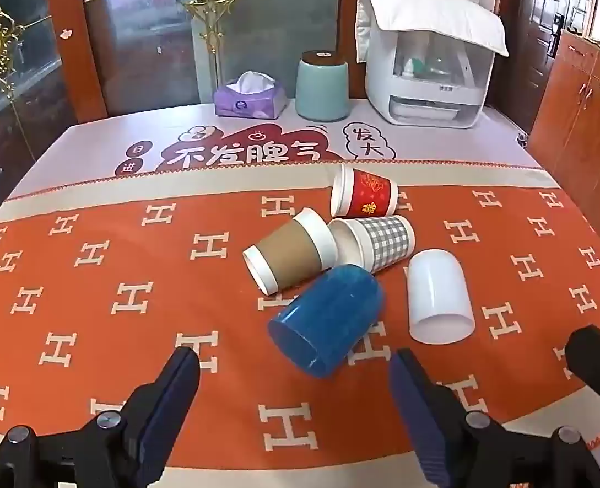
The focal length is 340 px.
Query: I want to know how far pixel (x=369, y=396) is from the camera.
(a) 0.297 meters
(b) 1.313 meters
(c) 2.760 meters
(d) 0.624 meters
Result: (a) 0.297 meters
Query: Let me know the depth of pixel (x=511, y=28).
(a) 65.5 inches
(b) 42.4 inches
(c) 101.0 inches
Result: (c) 101.0 inches
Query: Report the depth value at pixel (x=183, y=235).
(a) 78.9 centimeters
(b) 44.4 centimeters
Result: (b) 44.4 centimeters
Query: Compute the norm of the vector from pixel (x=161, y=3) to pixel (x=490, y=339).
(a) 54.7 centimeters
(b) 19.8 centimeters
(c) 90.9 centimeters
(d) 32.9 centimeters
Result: (c) 90.9 centimeters
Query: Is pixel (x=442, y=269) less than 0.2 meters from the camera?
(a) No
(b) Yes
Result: (a) No
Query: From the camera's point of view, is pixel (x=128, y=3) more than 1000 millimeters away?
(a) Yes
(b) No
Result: (b) No
